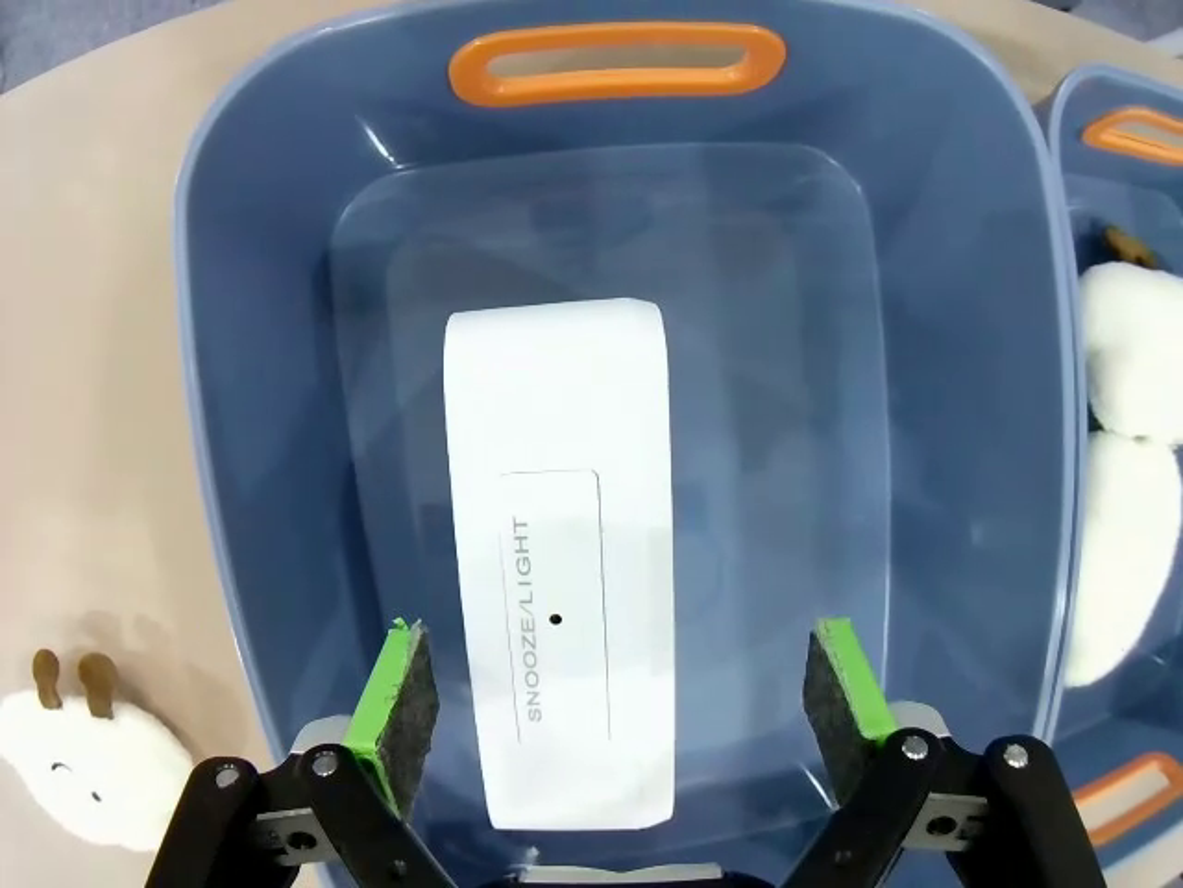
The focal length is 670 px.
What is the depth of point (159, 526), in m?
0.215
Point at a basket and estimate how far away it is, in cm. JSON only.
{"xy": [241, 369], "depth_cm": 13.7}
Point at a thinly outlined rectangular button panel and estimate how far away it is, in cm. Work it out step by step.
Position in the image: (557, 604)
Endpoints: (508, 608), (604, 604)
Size in the image = sqrt((604 - 508)**2 + (608 - 604)**2) = 96 px
Real size ~ 2.1 cm
Distance from the camera = focal length * real size / size in the image = 670 * 2.1 / 96 = 14.7 cm
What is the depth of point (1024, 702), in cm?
15.2
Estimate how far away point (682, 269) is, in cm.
20.9
